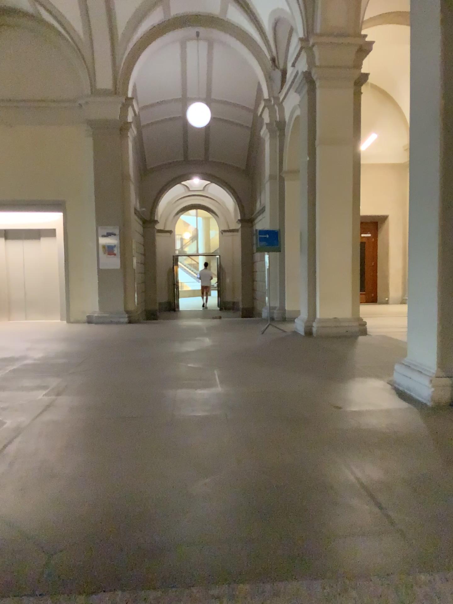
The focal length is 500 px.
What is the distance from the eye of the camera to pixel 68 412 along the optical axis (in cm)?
381

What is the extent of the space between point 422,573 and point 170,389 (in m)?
2.99

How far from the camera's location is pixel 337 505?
2.29 meters

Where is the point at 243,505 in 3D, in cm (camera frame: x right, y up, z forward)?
(7, -94, 231)

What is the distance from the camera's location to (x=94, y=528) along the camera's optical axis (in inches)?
83.7

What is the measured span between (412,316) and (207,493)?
2.71 metres

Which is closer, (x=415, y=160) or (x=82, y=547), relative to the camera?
(x=82, y=547)

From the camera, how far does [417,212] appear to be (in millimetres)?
4176

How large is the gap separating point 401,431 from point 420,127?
8.13ft

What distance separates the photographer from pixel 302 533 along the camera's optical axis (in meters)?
2.06

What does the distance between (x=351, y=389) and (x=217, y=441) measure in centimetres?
172

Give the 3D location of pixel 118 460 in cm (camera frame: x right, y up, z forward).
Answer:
(-63, -92, 288)

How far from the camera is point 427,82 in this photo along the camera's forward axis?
4.01 metres

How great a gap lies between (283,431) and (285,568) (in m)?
1.52

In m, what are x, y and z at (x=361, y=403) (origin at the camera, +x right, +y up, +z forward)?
(1.06, -0.82, 3.98)

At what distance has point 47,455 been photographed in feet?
9.74

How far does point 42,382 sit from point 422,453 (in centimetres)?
344

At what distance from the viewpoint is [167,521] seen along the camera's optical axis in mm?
2174

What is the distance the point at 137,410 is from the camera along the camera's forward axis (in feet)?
12.7
